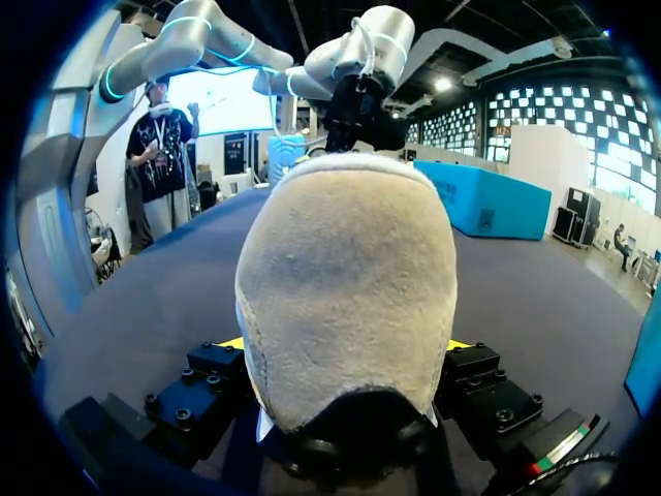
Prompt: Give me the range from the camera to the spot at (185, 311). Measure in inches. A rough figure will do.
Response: Roughly 6 in

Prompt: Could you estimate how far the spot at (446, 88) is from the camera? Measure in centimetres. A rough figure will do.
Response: Roughly 470 cm

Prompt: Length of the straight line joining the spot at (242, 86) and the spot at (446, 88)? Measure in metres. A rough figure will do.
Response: Roughly 6.45 m

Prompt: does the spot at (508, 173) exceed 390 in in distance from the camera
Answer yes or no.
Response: No

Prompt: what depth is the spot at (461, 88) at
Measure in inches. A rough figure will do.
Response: Roughly 172 in

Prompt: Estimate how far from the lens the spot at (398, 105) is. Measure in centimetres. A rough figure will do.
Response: Roughly 601 cm

